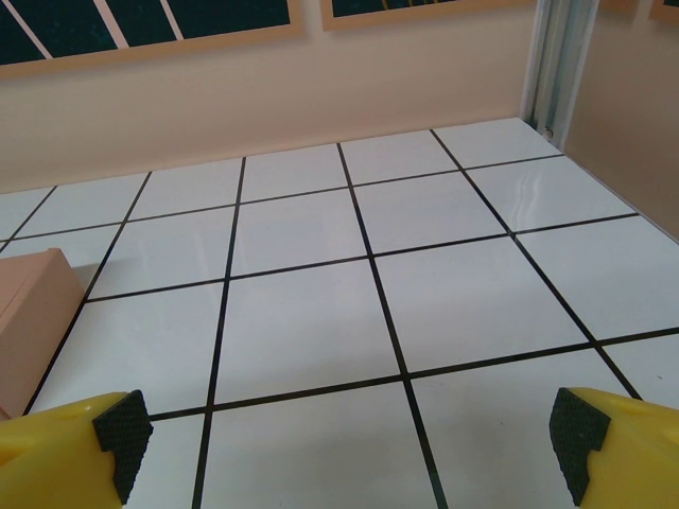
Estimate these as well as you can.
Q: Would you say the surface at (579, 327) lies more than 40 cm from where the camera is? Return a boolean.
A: False
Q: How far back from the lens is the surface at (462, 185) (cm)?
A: 35.1 cm
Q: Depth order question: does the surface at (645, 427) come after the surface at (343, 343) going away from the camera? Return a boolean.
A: False
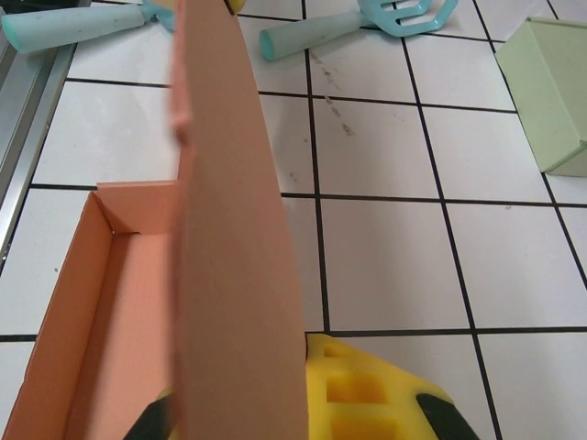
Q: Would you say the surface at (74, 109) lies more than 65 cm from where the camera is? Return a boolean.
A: False
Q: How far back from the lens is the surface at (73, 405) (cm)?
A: 18.6 cm
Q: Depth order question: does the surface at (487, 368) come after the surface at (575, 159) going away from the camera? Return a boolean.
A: False
